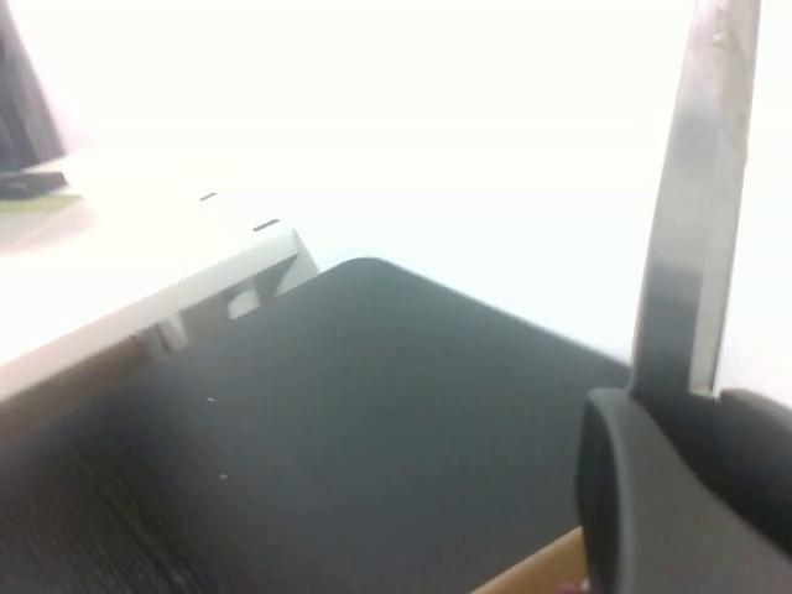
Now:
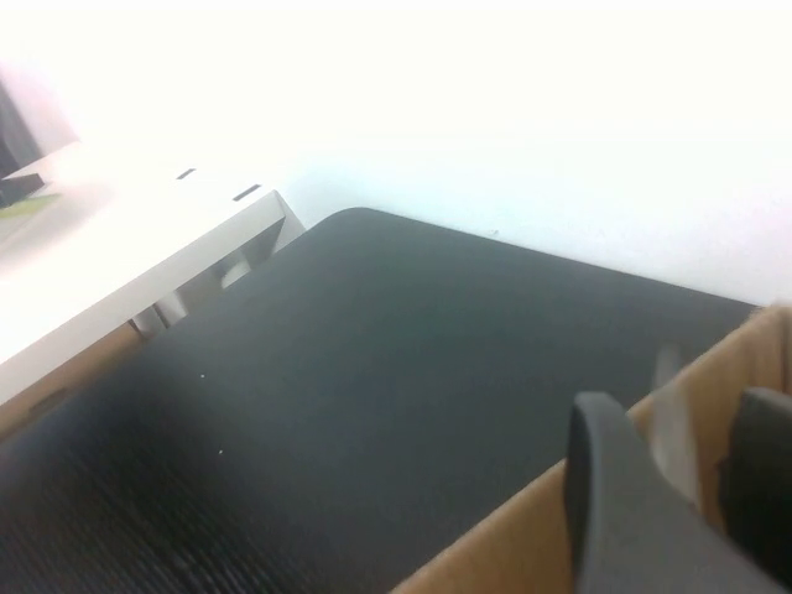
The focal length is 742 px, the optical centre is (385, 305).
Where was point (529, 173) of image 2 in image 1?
[542, 256]
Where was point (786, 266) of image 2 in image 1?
out of view
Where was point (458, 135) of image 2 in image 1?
[481, 211]
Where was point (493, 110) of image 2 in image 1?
[517, 195]
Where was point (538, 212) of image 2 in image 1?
[546, 292]
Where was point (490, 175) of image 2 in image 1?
[506, 251]
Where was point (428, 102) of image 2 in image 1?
[458, 177]
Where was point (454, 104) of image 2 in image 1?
[482, 183]
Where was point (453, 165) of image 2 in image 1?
[472, 236]
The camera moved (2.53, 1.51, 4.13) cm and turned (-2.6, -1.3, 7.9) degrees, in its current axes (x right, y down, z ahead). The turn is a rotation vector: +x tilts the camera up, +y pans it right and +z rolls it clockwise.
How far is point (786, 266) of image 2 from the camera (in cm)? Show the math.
Match in image 1: out of view, so can't triangulate
Depth ≈ 48.1 cm
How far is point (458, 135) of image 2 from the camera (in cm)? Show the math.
Match in image 1: (481, 211)
Lens distortion: small
Corrected for the turn = (481, 211) rotated by (2.6, 1.3, -7.9) degrees = (483, 163)
Disparity in y = 163 - 135 = 28 px
Pixels from centre = 163 - 305 = -142 px
Depth = (focal length * move down - pixels from centre * move ahead) / disparity = (742 * 1.51 - (-142) * 4.13) / 28 = (1120.42 - (-586.46)) / 28 = 1706.88 / 28 = 61.0 cm
